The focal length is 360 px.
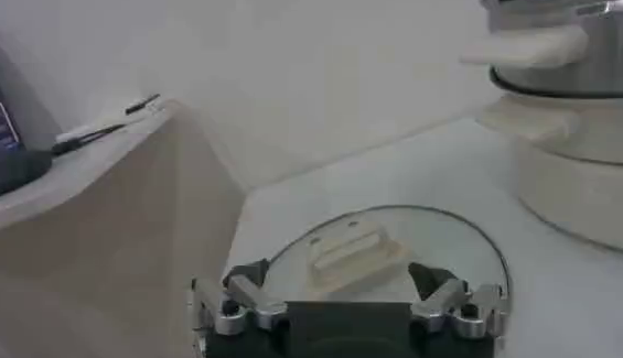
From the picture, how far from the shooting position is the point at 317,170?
2.288ft

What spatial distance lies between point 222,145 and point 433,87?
0.398 metres

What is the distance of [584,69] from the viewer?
0.813 ft

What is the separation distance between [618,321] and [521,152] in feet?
0.554

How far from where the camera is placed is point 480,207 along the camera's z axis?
0.427 meters

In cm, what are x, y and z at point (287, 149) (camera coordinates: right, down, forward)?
(-4.5, -5.6, 68.5)

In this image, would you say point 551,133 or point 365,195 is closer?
point 551,133

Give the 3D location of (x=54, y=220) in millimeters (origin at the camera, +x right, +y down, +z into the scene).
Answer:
(-493, 80, 708)

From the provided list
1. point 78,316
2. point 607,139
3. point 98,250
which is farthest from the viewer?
point 78,316

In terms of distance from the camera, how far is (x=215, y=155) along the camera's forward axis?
0.683 metres

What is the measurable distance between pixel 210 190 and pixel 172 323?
1.175ft

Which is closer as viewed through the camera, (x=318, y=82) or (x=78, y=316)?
(x=318, y=82)

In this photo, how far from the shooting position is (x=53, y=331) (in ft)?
2.714

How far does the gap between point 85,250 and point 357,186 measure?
0.569 meters

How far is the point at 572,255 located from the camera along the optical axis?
0.323 metres

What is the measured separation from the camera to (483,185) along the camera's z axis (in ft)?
1.508

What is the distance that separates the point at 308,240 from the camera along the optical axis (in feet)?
1.597

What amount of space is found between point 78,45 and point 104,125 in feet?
0.477

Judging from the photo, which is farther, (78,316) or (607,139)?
(78,316)

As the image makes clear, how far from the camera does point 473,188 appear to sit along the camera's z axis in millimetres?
463

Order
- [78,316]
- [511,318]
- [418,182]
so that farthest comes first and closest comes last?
[78,316]
[418,182]
[511,318]

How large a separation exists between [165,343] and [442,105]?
811 mm

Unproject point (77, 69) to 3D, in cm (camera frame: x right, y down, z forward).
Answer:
(-38.5, -18.0, 60.7)
